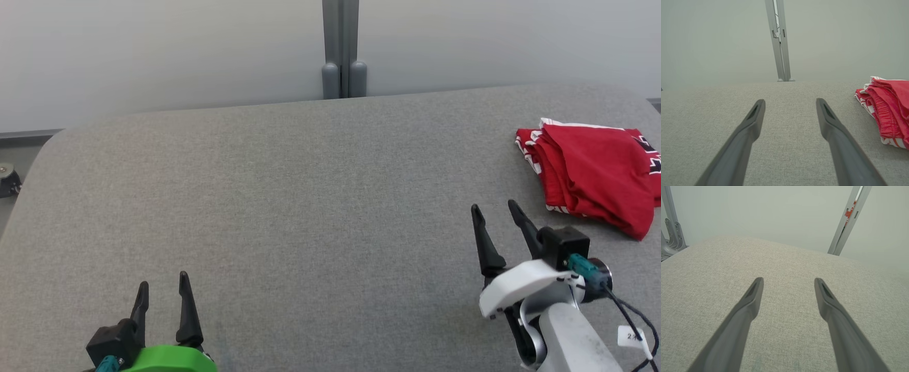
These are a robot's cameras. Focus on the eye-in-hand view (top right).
<question>Pixel (831,125) vs pixel (716,114): is the first one farther from the camera? Return JSON.</question>
<answer>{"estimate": false}</answer>
<question>Roughly how far is pixel (898,138) from pixel (831,125) in the actual scene, in cm? Return JSON.</question>
<answer>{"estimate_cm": 16.8}</answer>
<question>What is the depth value of pixel (710,45), in cm? Return JSON.</question>
<answer>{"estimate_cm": 71.4}</answer>
<question>dist pixel (752,18) to pixel (823,33), in cm? Return JSON.</question>
<answer>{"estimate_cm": 34.5}</answer>
<question>Between pixel (823,33) and pixel (898,138), which is nearer the lens? Return JSON.</question>
<answer>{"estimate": "pixel (898,138)"}</answer>
<question>In this picture, how far from the camera is pixel (829,29), in cm? Return JSON.</question>
<answer>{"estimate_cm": 57.1}</answer>
<question>Checking: how far is pixel (752,18) from my camera right now, in cm? Return JSON.</question>
<answer>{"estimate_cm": 60.0}</answer>
